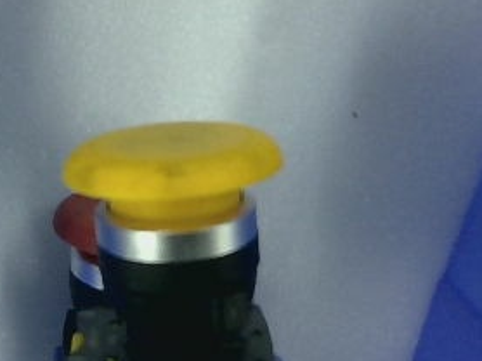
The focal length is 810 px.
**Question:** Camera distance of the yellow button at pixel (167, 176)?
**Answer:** Estimated at 0.139 m.

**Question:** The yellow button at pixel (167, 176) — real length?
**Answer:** Probably 0.038 m.

